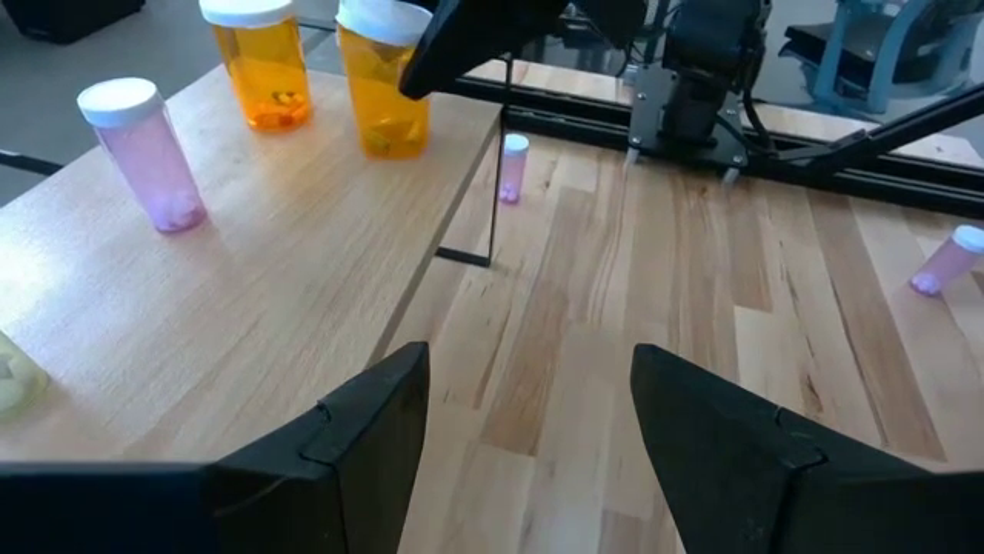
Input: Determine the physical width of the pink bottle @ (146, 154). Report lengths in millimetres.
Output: 26
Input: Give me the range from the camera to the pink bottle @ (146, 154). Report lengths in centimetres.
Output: 19.8
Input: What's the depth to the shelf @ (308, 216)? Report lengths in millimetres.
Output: 236
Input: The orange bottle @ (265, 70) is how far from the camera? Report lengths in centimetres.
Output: 25.9
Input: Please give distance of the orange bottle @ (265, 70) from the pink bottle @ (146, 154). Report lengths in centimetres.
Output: 8.8
